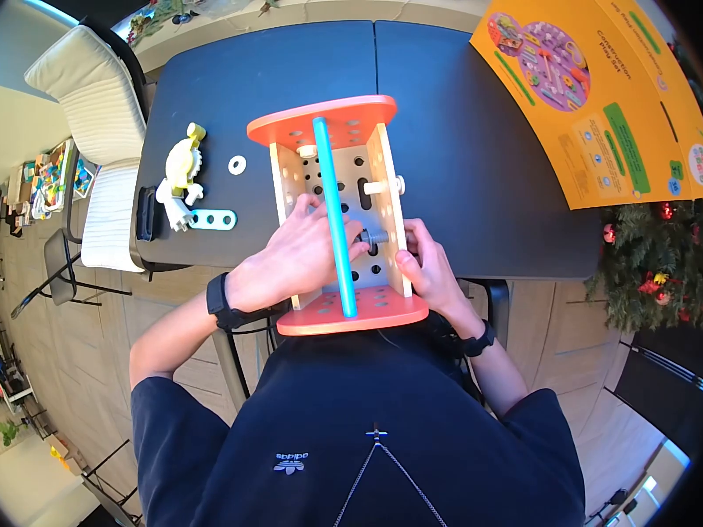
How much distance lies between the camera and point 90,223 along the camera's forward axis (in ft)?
2.599

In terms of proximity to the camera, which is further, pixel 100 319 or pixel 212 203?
pixel 100 319

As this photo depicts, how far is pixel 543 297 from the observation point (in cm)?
108.6

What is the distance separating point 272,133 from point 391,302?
0.870ft

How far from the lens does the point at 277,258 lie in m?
0.280

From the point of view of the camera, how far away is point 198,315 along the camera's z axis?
264 mm

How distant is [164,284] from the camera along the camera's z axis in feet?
3.932

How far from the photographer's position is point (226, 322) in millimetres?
267

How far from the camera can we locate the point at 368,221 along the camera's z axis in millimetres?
405

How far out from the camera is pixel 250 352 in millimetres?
1196

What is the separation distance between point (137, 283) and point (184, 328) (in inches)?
55.42

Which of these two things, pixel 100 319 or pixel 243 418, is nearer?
pixel 243 418

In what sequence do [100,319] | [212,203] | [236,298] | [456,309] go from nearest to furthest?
1. [236,298]
2. [456,309]
3. [212,203]
4. [100,319]

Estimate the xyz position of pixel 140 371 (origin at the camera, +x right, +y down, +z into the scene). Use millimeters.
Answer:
(-266, 143, 247)

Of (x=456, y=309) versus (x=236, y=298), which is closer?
(x=236, y=298)

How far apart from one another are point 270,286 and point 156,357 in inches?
7.07

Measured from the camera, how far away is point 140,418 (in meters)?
0.197

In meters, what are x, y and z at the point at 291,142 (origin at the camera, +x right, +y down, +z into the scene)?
(-0.078, -0.164, 0.332)

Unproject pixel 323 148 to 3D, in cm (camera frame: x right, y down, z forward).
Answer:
(-2.9, -12.4, 27.2)

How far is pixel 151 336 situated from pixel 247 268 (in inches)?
6.38

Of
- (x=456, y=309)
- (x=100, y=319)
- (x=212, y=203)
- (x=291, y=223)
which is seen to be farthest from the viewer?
(x=100, y=319)

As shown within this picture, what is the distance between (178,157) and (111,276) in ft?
4.850

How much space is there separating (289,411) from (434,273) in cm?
26.0
